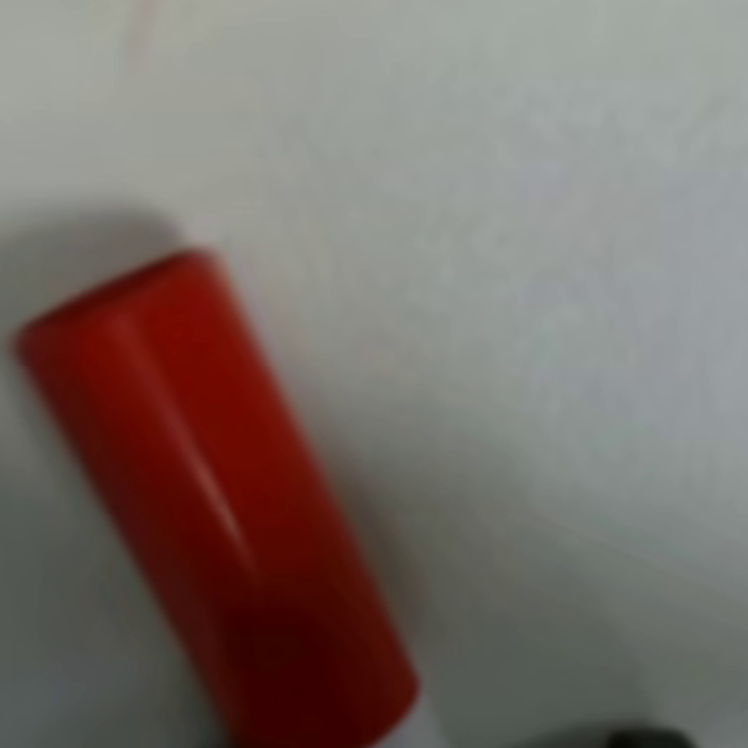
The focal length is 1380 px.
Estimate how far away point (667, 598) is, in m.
0.116
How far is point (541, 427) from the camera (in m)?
0.111
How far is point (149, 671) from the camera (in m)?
0.116
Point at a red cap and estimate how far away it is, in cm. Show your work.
Location: (156, 384)
Endpoints: (142, 567), (316, 471)
Size in pixels = √((316 − 142)² + (567 − 471)²) = 199 px
Real size ≈ 1.5 cm
Depth = focal length × real size ÷ size in pixels = 1380 × 1.5 ÷ 199 = 10.4 cm
